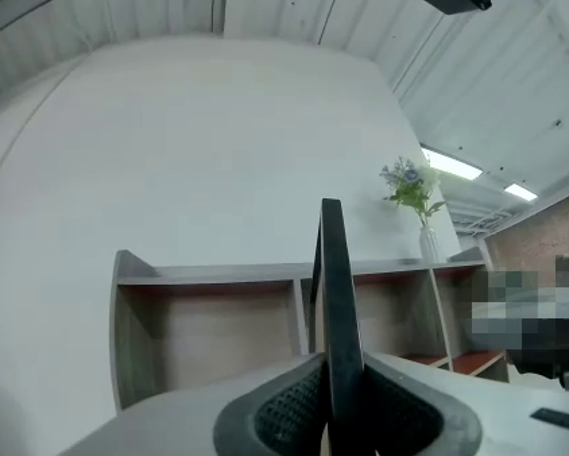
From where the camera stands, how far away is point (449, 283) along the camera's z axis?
0.505 meters

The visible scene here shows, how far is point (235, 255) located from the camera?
1.667 feet

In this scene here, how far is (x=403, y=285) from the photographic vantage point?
18.18 inches

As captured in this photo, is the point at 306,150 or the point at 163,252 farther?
the point at 306,150

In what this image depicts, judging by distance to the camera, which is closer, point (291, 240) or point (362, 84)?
point (291, 240)

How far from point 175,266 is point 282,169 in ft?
1.314

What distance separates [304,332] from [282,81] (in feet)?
3.386

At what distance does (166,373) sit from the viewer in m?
0.368

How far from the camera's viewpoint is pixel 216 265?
1.615 feet

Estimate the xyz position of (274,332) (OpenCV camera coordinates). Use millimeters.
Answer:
(-31, 230, 425)

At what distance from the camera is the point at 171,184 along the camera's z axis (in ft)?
1.899

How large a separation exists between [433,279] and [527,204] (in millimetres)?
6323

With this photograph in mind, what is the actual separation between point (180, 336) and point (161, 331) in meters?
0.045

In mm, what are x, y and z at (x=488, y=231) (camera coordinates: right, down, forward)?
(5886, -100, 4097)

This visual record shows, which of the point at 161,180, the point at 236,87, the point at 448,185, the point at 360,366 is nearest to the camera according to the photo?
the point at 360,366

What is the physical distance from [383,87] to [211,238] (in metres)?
1.345

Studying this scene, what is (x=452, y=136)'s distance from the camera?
1914 mm

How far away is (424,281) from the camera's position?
1.291 feet

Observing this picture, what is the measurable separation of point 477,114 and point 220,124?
267.4cm

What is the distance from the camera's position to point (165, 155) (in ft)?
2.038

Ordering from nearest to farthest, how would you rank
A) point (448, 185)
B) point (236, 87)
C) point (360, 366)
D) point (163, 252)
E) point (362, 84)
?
point (360, 366), point (163, 252), point (236, 87), point (362, 84), point (448, 185)

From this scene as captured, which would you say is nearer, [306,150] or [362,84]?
[306,150]

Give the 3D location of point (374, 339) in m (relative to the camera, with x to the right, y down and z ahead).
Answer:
(0.214, 0.279, 0.426)
